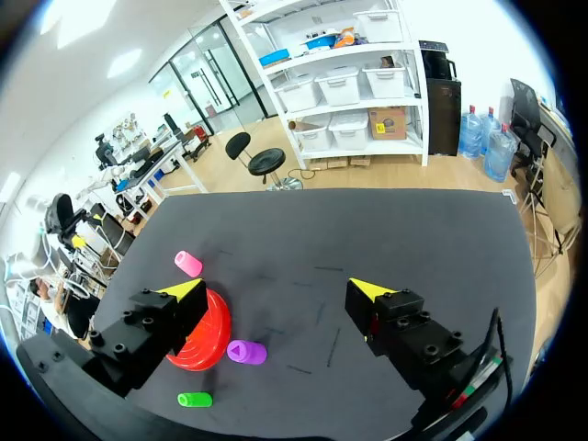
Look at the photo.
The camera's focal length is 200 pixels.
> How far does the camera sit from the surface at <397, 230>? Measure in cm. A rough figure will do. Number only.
28
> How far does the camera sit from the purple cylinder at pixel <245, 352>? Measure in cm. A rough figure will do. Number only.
19
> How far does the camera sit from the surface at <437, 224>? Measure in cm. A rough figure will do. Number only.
25
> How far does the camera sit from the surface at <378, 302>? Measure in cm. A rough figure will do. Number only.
7
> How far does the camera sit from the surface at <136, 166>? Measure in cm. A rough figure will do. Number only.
152
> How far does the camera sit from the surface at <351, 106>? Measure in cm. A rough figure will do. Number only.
111
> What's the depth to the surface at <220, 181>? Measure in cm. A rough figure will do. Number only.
231
